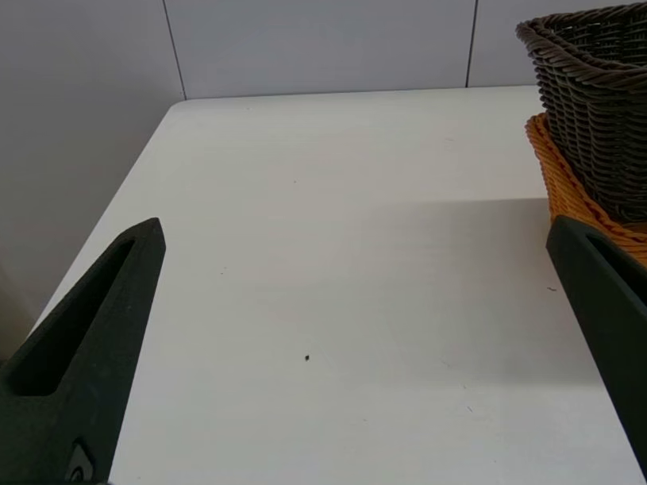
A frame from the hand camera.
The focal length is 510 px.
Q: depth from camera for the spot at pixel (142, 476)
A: 301 millimetres
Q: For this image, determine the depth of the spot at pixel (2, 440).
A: 65 millimetres
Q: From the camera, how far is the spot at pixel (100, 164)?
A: 822 millimetres
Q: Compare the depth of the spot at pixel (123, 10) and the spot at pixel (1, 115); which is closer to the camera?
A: the spot at pixel (123, 10)
